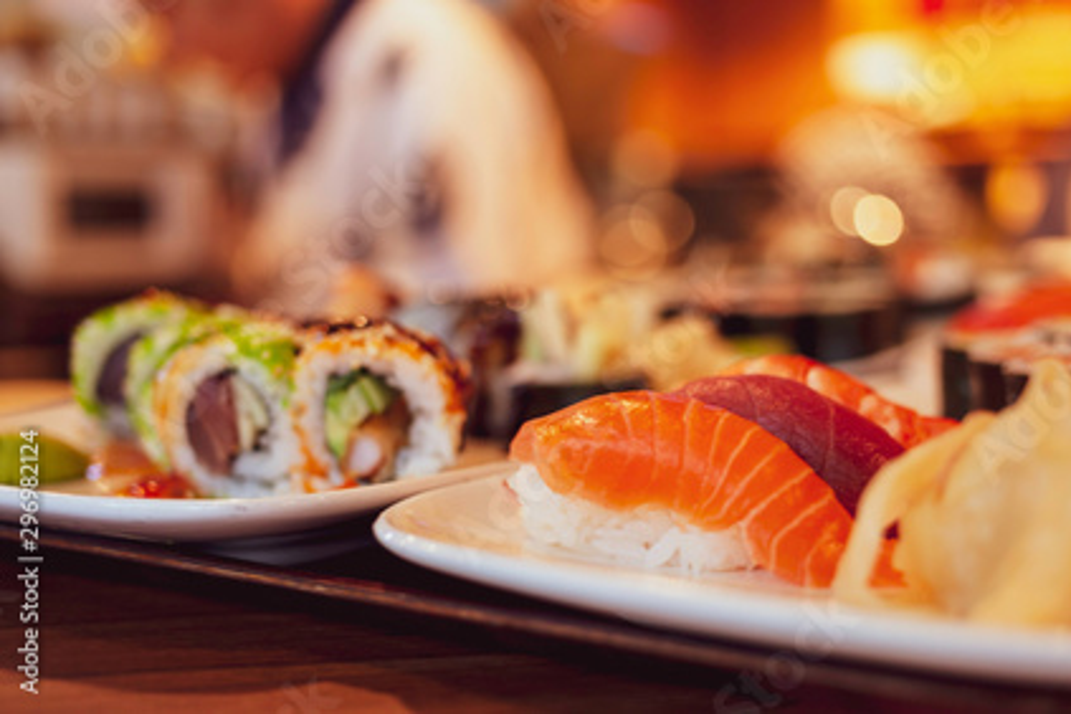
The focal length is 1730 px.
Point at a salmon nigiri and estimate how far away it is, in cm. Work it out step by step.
Pixel: (689, 477)
Endpoints: (527, 424), (849, 530)
Apparent span = √((849 − 527)² + (530 − 424)²) = 339 px
Real span ≈ 6.4 cm
Distance = focal length × real span ÷ apparent span = 1730 × 6.4 ÷ 339 = 32.7 cm
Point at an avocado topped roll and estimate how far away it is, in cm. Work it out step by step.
Pixel: (375, 406)
Endpoints: (297, 429), (464, 375)
Apparent span = √((464 − 297)² + (429 − 375)²) = 176 px
Real span ≈ 3.9 cm
Distance = focal length × real span ÷ apparent span = 1730 × 3.9 ÷ 176 = 38.3 cm
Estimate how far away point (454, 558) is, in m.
0.311
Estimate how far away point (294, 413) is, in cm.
38.4
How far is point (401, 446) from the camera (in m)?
0.396
